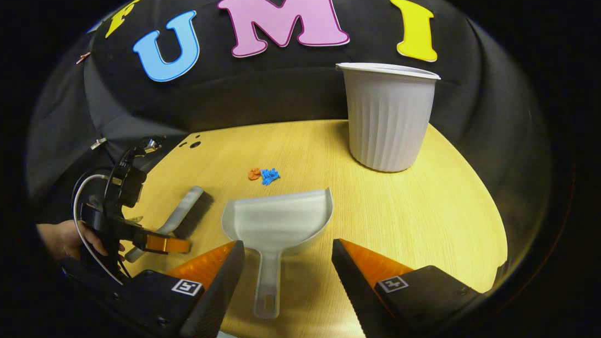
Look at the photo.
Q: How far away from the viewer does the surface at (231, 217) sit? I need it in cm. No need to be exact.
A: Approximately 30 centimeters.
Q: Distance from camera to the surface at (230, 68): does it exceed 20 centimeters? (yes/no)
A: Yes.
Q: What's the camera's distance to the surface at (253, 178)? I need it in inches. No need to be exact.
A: 16 inches or so.
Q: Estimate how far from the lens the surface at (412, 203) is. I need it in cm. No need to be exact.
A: It's roughly 30 centimeters from the lens.
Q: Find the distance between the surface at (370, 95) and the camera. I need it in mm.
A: I'd say 270 millimeters.
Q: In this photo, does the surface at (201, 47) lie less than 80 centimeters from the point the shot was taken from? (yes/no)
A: Yes.
